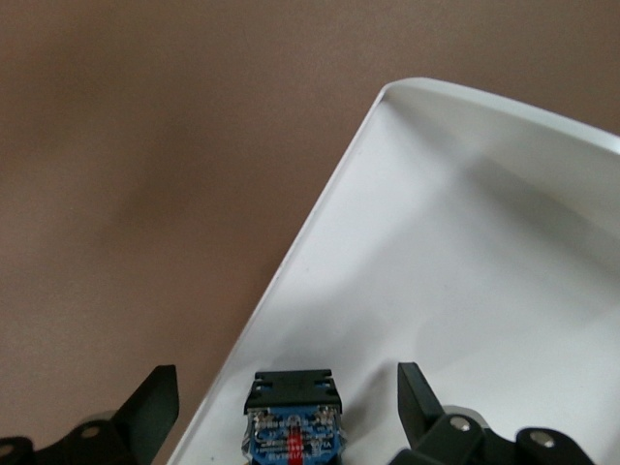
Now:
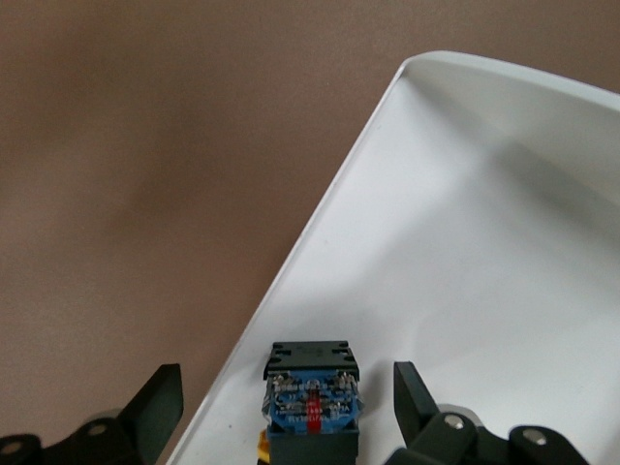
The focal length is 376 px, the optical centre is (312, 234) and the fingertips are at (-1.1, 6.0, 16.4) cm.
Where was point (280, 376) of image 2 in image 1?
[260, 412]
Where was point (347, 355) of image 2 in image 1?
[329, 387]
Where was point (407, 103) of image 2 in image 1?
[387, 125]
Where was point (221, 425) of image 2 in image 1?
[203, 458]
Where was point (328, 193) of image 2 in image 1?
[312, 214]
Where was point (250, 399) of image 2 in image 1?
[233, 430]
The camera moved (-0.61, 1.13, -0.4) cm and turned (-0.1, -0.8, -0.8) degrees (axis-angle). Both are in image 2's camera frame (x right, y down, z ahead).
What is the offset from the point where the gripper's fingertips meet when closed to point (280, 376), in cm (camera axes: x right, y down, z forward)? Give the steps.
Same point in image 1: (260, 412)
Lens distortion: small
Without the rotation = (260, 412) rotated by (0.1, 0.8, 0.8) degrees = (263, 410)
Disparity in y = 410 − 376 = 34 px
Pixels from centre = 410 − 234 = 176 px
Depth = (focal length × move down − pixels from centre × move ahead) ÷ disparity = (376 × 1.13 − 176 × (-0.4)) ÷ 34 = (424.88 − (-70.4)) ÷ 34 = 495.28 ÷ 34 = 14.6 cm
Right of the camera = (x − centre x) × depth ÷ focal length = (280 − 312) × 14.6 ÷ 376 = -1.2 cm
Down from the camera = (y − centre y) × depth ÷ focal length = (376 − 234) × 14.6 ÷ 376 = 5.5 cm
Offset = (right, down, depth) − fingertips = (-1.2, 5.5, 14.6) − (-1.1, 6.0, 16.4) = (-0.1, -0.5, -1.8) cm
Would closing now pinch that exact spot? yes
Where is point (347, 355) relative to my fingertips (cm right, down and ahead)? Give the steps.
Same point in image 1: (329, 387)
Lens distortion: small
Without the rotation = (329, 387) rotated by (0.1, 0.8, 0.8) degrees = (332, 387)
Disparity in y = 387 − 355 = 32 px
Pixels from centre = 387 − 234 = 153 px
Depth = (focal length × move down − pixels from centre × move ahead) ÷ disparity = (376 × 1.13 − 153 × (-0.4)) ÷ 32 = (424.88 − (-61.2)) ÷ 32 = 486.08 ÷ 32 = 15.2 cm
Right of the camera = (x − centre x) × depth ÷ focal length = (347 − 312) × 15.2 ÷ 376 = 1.4 cm
Down from the camera = (y − centre y) × depth ÷ focal length = (355 − 234) × 15.2 ÷ 376 = 4.9 cm
Offset = (right, down, depth) − fingertips = (1.4, 4.9, 15.2) − (-1.1, 6.0, 16.4) = (2.5, -1.1, -1.2) cm
Would closing now pinch that exact spot? maybe
